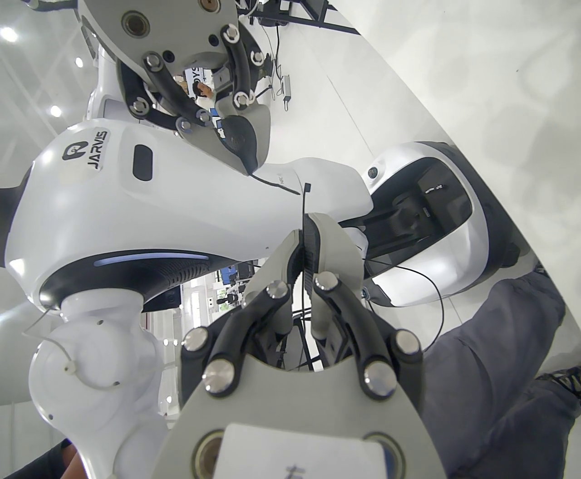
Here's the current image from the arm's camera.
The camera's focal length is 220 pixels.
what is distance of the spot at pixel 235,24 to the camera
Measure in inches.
Roughly 4 in
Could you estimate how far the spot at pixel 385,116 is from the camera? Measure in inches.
Roughly 50 in
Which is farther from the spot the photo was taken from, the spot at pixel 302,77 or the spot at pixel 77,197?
The spot at pixel 302,77
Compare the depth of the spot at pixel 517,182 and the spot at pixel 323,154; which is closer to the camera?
The spot at pixel 517,182
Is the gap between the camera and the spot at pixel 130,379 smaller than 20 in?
Yes
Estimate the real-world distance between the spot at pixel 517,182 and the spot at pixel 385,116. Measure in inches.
Roughly 49 in
